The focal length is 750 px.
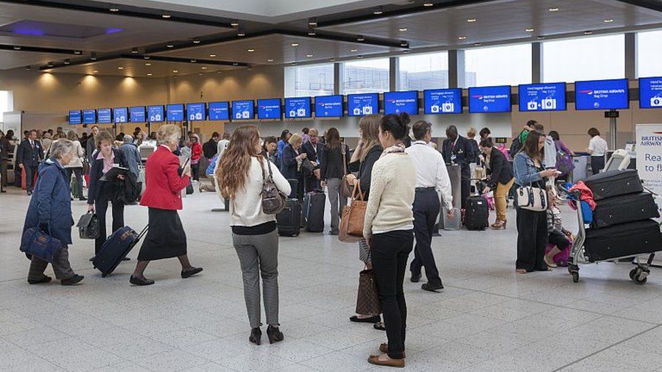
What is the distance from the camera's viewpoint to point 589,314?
6.42 metres

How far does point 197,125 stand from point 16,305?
26.0m

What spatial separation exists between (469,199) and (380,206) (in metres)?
7.53

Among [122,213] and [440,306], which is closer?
[440,306]

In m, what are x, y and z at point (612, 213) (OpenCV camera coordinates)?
(2.88, 0.28, 7.62)

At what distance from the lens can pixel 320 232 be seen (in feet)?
39.8

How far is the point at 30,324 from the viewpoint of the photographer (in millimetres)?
6242

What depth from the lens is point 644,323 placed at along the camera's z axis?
6113mm

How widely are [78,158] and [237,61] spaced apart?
10102 mm

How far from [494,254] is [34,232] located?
5.60m

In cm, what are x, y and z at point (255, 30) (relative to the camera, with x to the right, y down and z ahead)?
(-199, -411, 1967)

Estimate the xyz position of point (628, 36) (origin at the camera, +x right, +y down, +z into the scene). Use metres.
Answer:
(8.10, -4.08, 20.31)

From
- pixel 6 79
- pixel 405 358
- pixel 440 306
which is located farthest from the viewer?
pixel 6 79

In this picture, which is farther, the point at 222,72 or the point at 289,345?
the point at 222,72

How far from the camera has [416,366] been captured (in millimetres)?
5051

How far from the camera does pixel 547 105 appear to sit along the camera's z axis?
719 inches

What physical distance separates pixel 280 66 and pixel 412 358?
24.0m

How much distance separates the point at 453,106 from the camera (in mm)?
20094

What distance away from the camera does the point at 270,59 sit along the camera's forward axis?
25797mm

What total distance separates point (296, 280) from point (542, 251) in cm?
281

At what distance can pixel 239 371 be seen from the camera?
4.92m

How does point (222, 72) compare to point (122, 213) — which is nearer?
point (122, 213)

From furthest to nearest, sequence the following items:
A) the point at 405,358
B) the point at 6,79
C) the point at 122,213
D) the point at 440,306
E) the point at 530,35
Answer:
the point at 6,79
the point at 530,35
the point at 122,213
the point at 440,306
the point at 405,358
